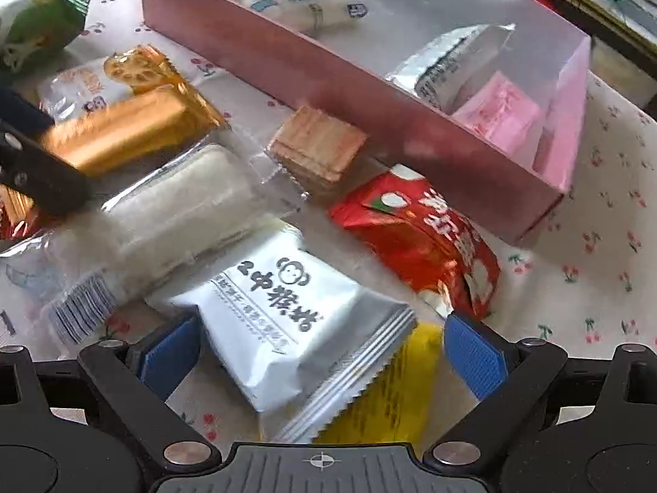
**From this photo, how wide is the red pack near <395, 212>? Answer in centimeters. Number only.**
3.5

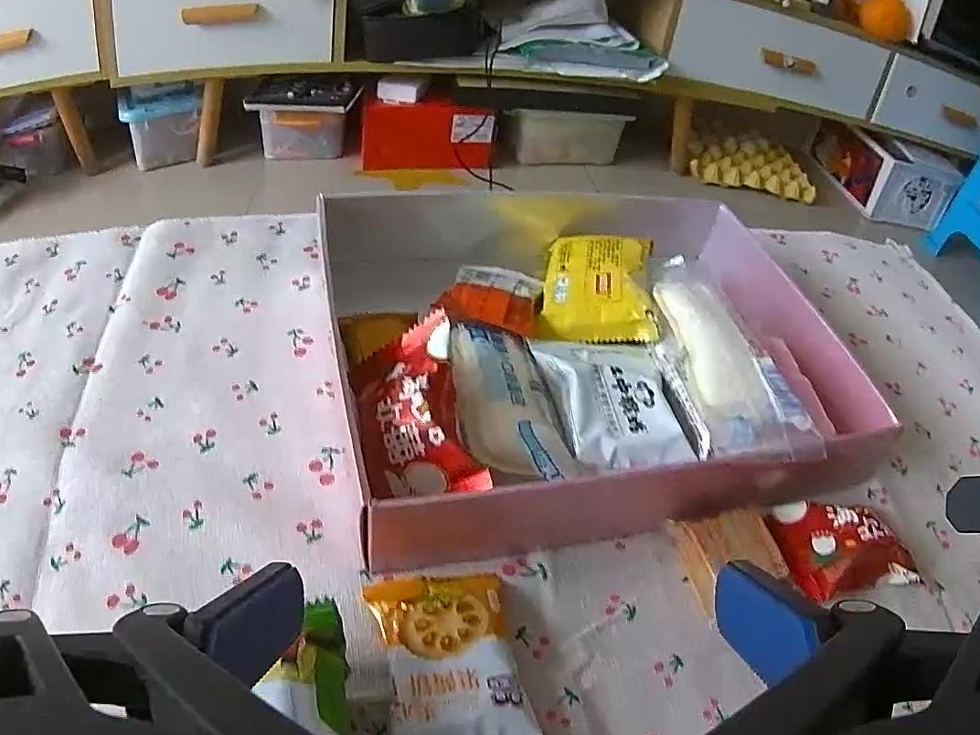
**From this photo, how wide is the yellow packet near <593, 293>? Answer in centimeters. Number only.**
5.3

